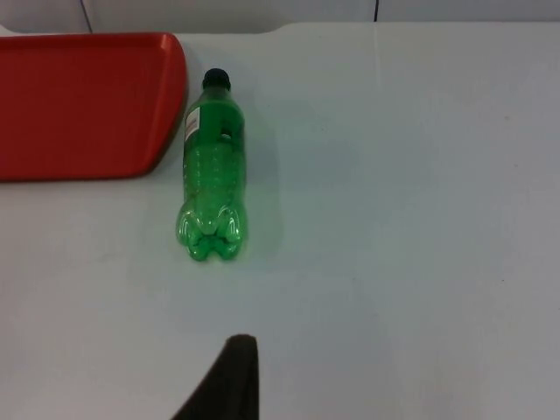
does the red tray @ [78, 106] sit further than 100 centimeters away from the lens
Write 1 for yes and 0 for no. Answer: 0
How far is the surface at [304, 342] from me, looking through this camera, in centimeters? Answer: ~42.7 centimeters
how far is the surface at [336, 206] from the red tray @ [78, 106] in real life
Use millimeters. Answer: ~328 millimeters
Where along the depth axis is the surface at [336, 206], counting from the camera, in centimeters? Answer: ~51.7 centimeters
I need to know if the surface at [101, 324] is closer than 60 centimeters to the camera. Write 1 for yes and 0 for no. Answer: 1
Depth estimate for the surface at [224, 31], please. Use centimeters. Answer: ~74.5 centimeters
